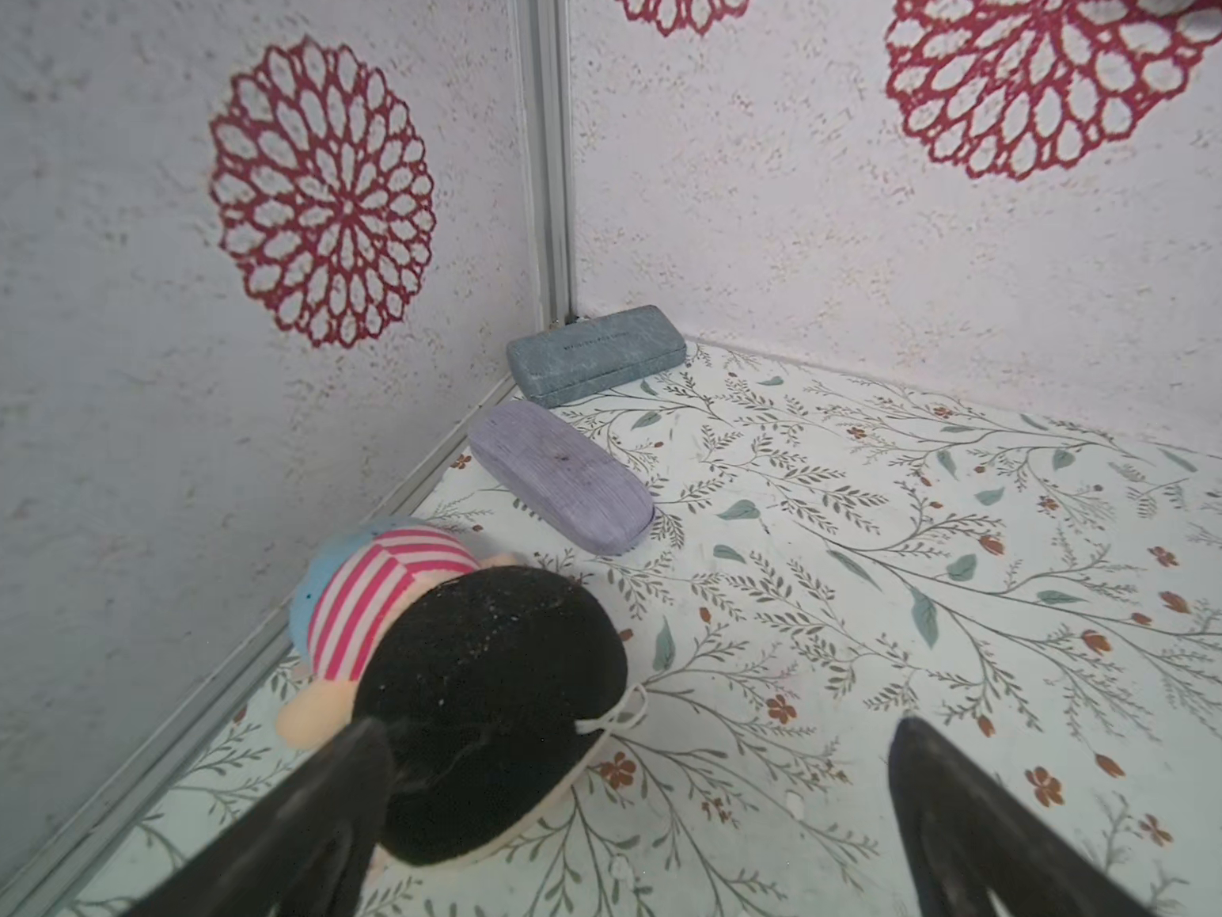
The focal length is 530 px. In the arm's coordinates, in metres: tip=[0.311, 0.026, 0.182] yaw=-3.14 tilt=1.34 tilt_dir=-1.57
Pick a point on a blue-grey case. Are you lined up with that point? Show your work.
Blue-grey case: at (593, 355)
Spot straight below the gripper: below the picture
Gap right in the picture ≈ -0.049 m
Gap up in the picture ≈ 0.372 m
Picture right, in the arm's axes = (cos(yaw), sin(yaw)) = (cos(-3.14), sin(-3.14)) = (-1.000, -0.002)
Picture up, in the arm's axes = (-sin(yaw), cos(yaw)) = (0.002, -1.000)
Move = gap right * picture right + gap up * picture up = -0.049 * (-1.000, -0.002) + 0.372 * (0.002, -1.000) = (0.050, -0.372) m
Target = tip + move = (0.311, 0.026) + (0.050, -0.372) = (0.361, -0.346) m
Length of the move = sqrt(0.050^2 + (-0.372)^2) = 0.375 m
Lined up (within 0.02 m)? 0.375 >= 0.02, so no
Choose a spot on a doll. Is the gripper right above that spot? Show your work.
Doll: at (486, 700)
Spot straight below the gripper: below the picture
Gap right in the picture ≈ -0.056 m
Gap up in the picture ≈ 0.048 m
Picture right, in the arm's axes = (cos(yaw), sin(yaw)) = (cos(-3.14), sin(-3.14)) = (-1.000, -0.002)
Picture up, in the arm's axes = (-sin(yaw), cos(yaw)) = (0.002, -1.000)
Move = gap right * picture right + gap up * picture up = -0.056 * (-1.000, -0.002) + 0.048 * (0.002, -1.000) = (0.056, -0.048) m
Target = tip + move = (0.311, 0.026) + (0.056, -0.048) = (0.367, -0.022) m
Length of the move = sqrt(0.056^2 + (-0.048)^2) = 0.074 m
Lined up (within 0.02 m)? 0.074 >= 0.02, so no
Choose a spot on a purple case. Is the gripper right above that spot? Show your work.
Purple case: at (561, 474)
Spot straight below the gripper: below the picture
Gap right in the picture ≈ -0.059 m
Gap up in the picture ≈ 0.223 m
Picture right, in the arm's axes = (cos(yaw), sin(yaw)) = (cos(-3.14), sin(-3.14)) = (-1.000, -0.002)
Picture up, in the arm's axes = (-sin(yaw), cos(yaw)) = (0.002, -1.000)
Move = gap right * picture right + gap up * picture up = -0.059 * (-1.000, -0.002) + 0.223 * (0.002, -1.000) = (0.059, -0.223) m
Target = tip + move = (0.311, 0.026) + (0.059, -0.223) = (0.370, -0.197) m
Length of the move = sqrt(0.059^2 + (-0.223)^2) = 0.231 m
Lined up (within 0.02 m)? 0.231 >= 0.02, so no
